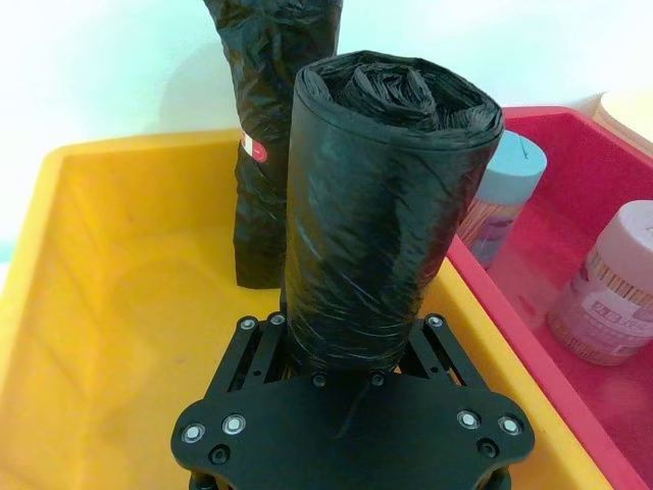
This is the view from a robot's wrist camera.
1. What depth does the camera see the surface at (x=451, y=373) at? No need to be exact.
Roughly 14 centimeters
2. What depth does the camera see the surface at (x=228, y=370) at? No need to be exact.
Roughly 12 centimeters
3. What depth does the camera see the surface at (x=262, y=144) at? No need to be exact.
Roughly 19 centimeters
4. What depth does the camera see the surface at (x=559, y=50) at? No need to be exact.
Roughly 28 centimeters
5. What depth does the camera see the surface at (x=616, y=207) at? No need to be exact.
Roughly 28 centimeters
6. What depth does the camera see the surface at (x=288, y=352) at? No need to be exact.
Roughly 14 centimeters
